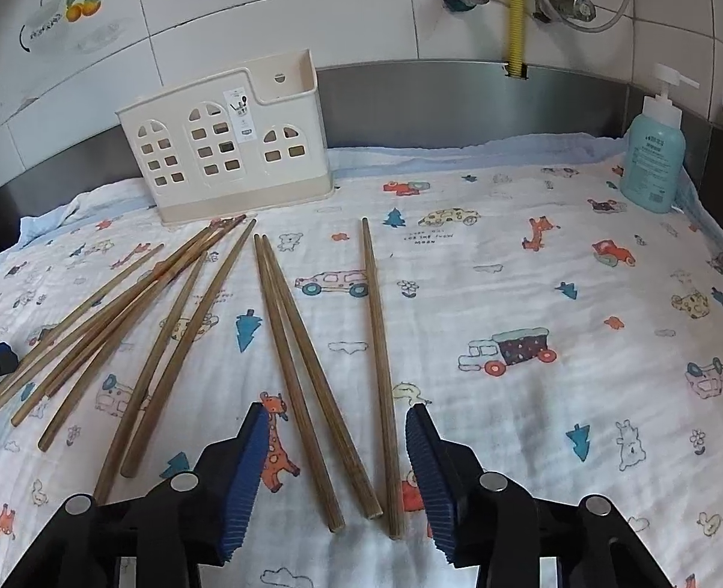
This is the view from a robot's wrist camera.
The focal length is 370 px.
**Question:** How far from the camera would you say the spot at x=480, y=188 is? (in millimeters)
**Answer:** 335 millimeters.

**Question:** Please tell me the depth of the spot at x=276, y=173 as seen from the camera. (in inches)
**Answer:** 13 inches.

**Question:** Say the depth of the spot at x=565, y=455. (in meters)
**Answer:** 0.14 meters.

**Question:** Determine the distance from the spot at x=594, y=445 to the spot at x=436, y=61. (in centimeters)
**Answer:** 41 centimeters.

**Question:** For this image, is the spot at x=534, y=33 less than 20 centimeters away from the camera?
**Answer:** No.

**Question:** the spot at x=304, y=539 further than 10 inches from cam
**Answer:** No.

